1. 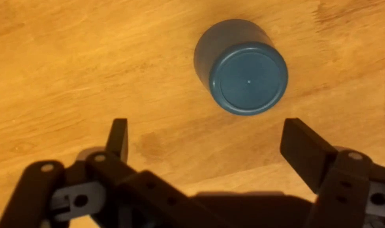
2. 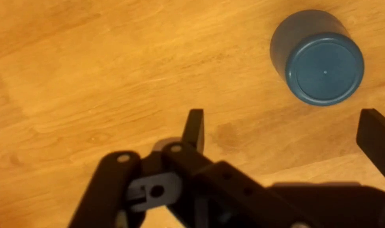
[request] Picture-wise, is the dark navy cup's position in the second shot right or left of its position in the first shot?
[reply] right
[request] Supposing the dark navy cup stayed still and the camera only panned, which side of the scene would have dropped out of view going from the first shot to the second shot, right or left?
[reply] right
